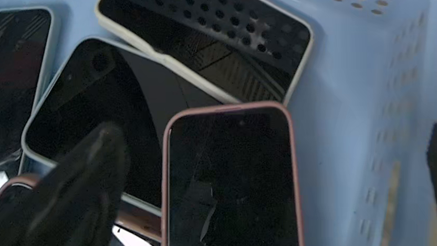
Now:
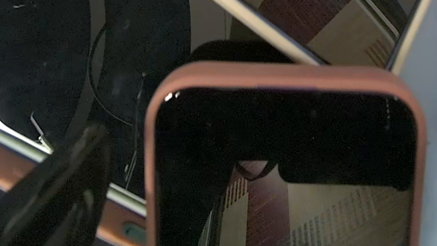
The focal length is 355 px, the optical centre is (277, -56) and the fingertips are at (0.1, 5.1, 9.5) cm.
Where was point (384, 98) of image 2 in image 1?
[272, 109]
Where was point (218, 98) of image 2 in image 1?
[197, 120]
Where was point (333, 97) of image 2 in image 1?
[250, 113]
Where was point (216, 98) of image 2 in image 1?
[196, 120]
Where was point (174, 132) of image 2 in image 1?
[176, 140]
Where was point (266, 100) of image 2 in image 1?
[219, 118]
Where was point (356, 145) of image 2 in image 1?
[258, 137]
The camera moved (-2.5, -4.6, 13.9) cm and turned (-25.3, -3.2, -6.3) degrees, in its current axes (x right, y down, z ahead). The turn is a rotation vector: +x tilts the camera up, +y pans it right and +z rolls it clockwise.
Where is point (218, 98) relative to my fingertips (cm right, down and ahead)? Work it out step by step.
In image 1: (197, 120)
Lens distortion: small, but non-square pixels can throw off triangulation
Depth by eye ≈ 8.9 cm
Right of the camera ≈ -1.5 cm
Down from the camera ≈ 3.6 cm
Offset = (right, down, depth) − fingertips = (-1.5, 3.6, 8.9) − (0.1, 5.1, 9.5) = (-1.6, -1.5, -0.6) cm
If I closed now, would that point be between the fingertips? maybe
